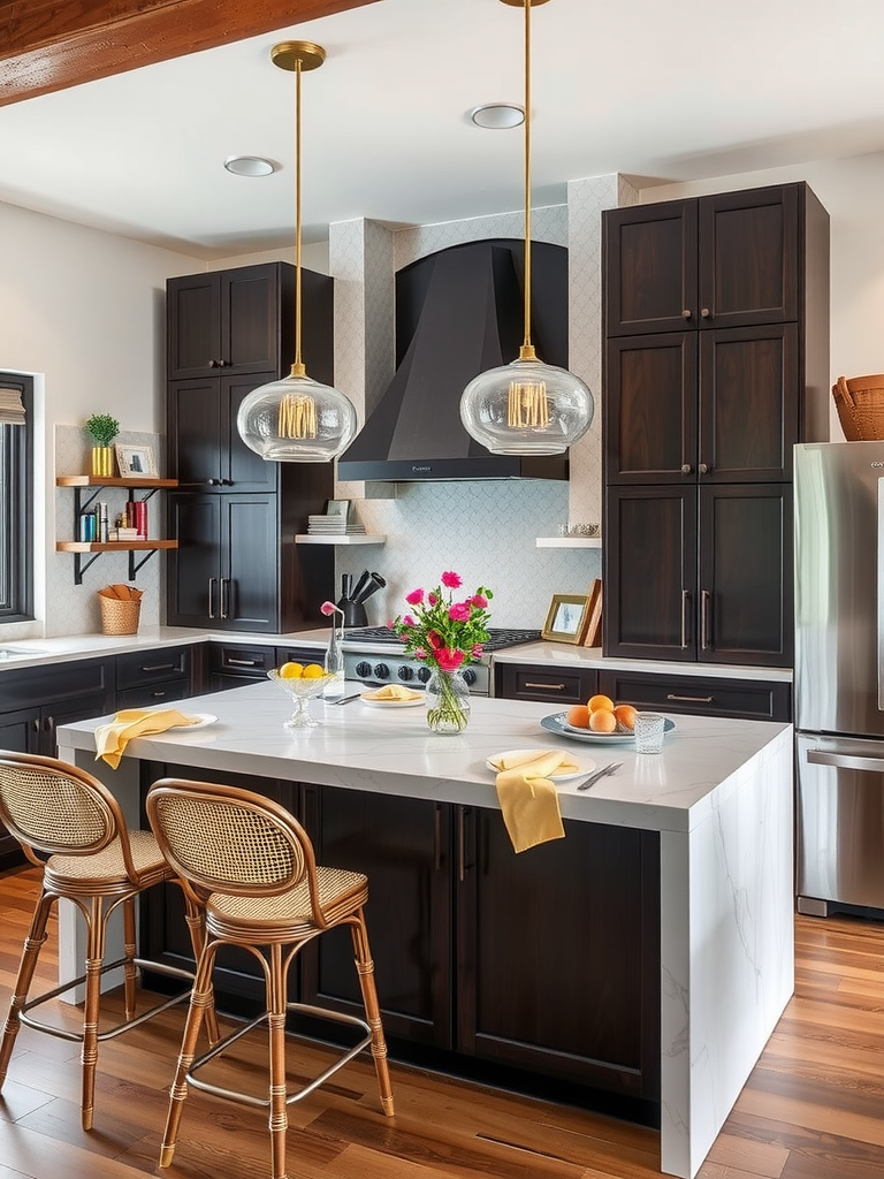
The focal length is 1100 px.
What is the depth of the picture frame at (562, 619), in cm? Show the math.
Edge pixels: (571, 594), (561, 643)
Actual size ≈ 22.8 cm
Size in the image = √((571 − 561)² + (643 − 594)²) = 50 px
Distance from the camera = focal length × actual size / size in the image = 1100 × 22.8 / 50 = 501.6 cm
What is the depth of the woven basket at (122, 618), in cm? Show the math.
Edge pixels: (100, 615), (140, 615)
Actual size ≈ 20.2 cm
Size in the image = 140 − 100 = 40 px
Distance from the camera = focal length × actual size / size in the image = 1100 × 20.2 / 40 = 555.5 cm
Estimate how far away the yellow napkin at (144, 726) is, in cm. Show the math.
Edge pixels: (96, 758), (180, 711)
Actual size ≈ 26.9 cm
Size in the image = √((180 − 96)² + (758 − 711)²) = 96 px
Distance from the camera = focal length × actual size / size in the image = 1100 × 26.9 / 96 = 308.2 cm
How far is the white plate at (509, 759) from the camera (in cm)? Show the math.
Edge pixels: (485, 762), (595, 767)
Actual size ≈ 26.1 cm
Size in the image = √((595 − 485)² + (767 − 762)²) = 110 px
Distance from the camera = focal length × actual size / size in the image = 1100 × 26.1 / 110 = 261.0 cm
